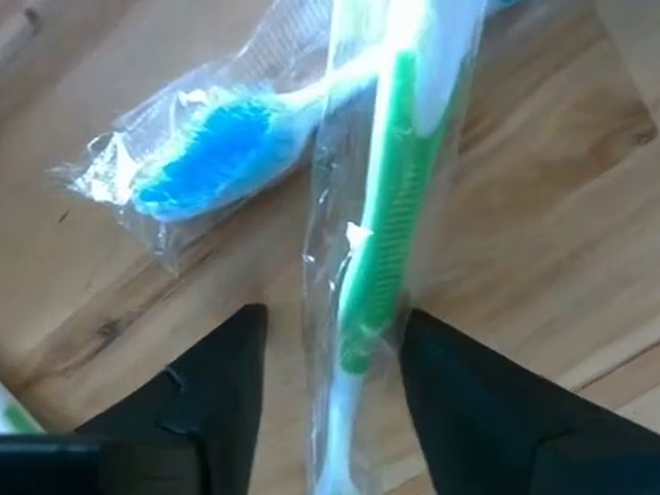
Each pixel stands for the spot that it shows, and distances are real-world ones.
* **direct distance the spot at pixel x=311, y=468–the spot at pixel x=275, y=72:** 9.1 cm
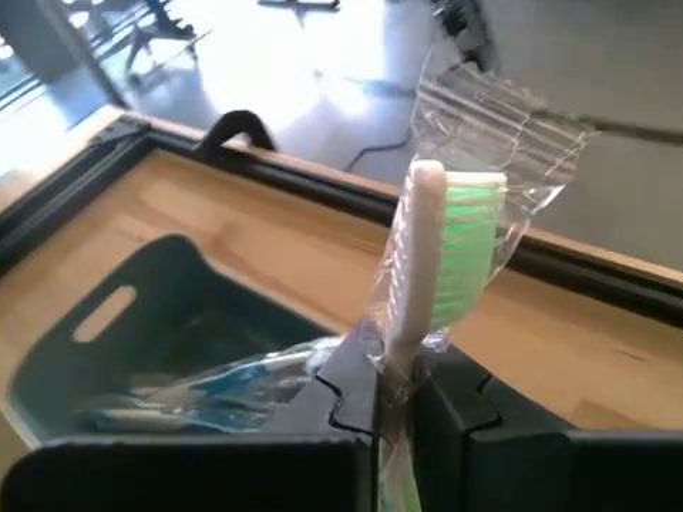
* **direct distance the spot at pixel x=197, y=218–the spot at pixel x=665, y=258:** 128.7 cm
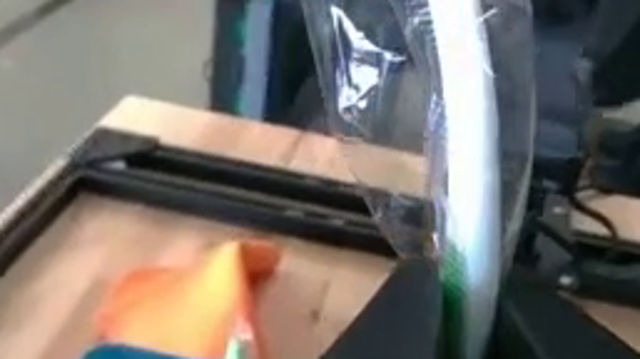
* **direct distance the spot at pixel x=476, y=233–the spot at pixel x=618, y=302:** 61.6 cm
